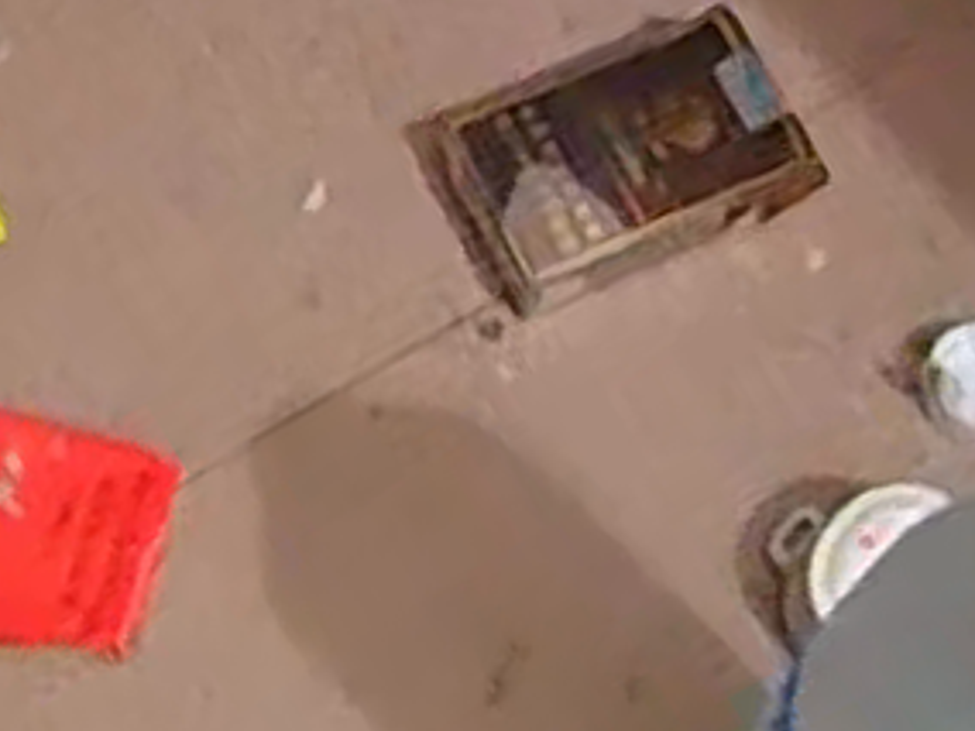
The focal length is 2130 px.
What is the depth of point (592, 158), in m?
0.596
